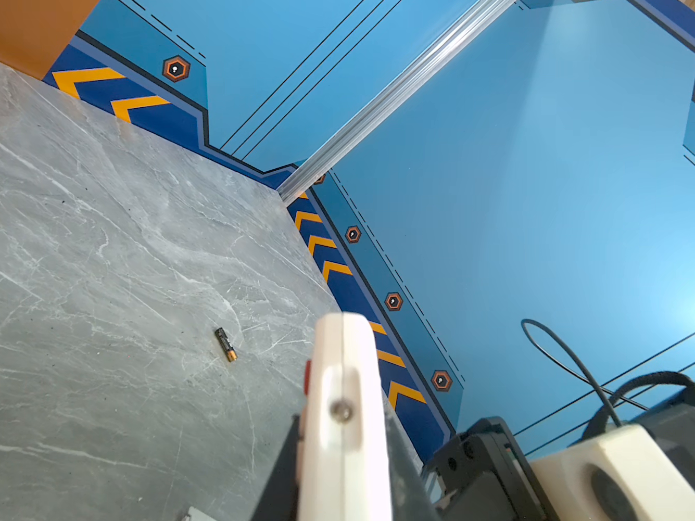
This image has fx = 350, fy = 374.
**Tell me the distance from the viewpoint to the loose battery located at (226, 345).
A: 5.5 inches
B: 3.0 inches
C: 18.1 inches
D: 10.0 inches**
C

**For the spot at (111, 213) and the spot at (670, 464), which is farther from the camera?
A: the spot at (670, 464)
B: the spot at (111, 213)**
B

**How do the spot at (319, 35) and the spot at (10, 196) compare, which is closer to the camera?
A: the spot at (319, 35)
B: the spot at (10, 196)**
B

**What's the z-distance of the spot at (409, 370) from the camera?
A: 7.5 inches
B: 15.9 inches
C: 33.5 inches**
C

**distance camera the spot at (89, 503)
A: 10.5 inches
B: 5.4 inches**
A

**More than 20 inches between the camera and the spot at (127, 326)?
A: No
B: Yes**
A

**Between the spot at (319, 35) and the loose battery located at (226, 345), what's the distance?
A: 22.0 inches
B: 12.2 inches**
A

